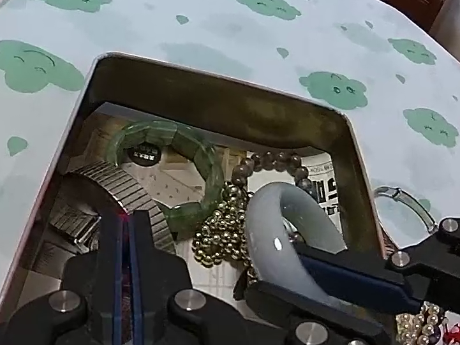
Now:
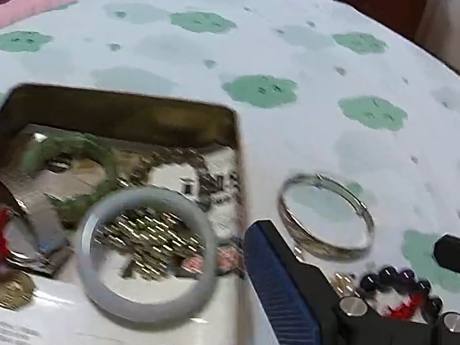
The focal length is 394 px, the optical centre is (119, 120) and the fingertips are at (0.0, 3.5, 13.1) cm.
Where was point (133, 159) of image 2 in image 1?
[227, 157]
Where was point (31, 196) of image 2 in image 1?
[131, 196]
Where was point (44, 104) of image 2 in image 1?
[127, 81]
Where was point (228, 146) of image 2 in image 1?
[325, 151]
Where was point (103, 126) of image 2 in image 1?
[188, 113]
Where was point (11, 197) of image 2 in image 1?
[106, 196]
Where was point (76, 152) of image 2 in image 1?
[164, 143]
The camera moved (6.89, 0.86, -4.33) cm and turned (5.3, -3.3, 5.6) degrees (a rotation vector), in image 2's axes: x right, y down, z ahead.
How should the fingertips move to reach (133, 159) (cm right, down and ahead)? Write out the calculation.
Match in image 1: (227, 157)
Lens distortion: small
Corrected for the turn = (227, 157) rotated by (-5.3, 3.3, -5.6) degrees = (258, 183)
Shift in x = 258 - 133 = 125 px
Pixels from centre = 258 - 119 = 139 px
Depth = (focal length * move right - pixels from centre * move ahead) / shift = (394 * 6.89 - 139 * (-4.33)) / 125 = (2714.66 - (-601.87)) / 125 = 3316.53 / 125 = 26.5 cm
Right of the camera = (x - centre x) * depth / focal length = (133 - 119) * 26.5 / 394 = 0.9 cm
Down from the camera = (y - centre y) * depth / focal length = (159 - 120) * 26.5 / 394 = 2.6 cm
Offset = (right, down, depth) - fingertips = (0.9, 2.6, 26.5) - (0.0, 3.5, 13.1) = (0.9, -0.9, 13.4) cm
If I closed now, would that point be between the fingertips? no
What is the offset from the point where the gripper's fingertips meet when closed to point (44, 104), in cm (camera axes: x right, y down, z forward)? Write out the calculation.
Match in image 1: (127, 81)
Lens distortion: small
Corrected for the turn = (127, 81) rotated by (-5.3, 3.3, -5.6) degrees = (148, 116)
Shift in x = 148 - 44 = 104 px
Pixels from centre = 148 - 119 = 29 px
Depth = (focal length * move right - pixels from centre * move ahead) / shift = (394 * 6.89 - 29 * (-4.33)) / 104 = (2714.66 - (-125.57)) / 104 = 2840.23 / 104 = 27.3 cm
Right of the camera = (x - centre x) * depth / focal length = (44 - 119) * 27.3 / 394 = -5.2 cm
Down from the camera = (y - centre y) * depth / focal length = (104 - 120) * 27.3 / 394 = -1.1 cm
Offset = (right, down, depth) - fingertips = (-5.2, -1.1, 27.3) - (0.0, 3.5, 13.1) = (-5.2, -4.6, 14.2) cm
If I closed now, would that point be between the fingertips? no
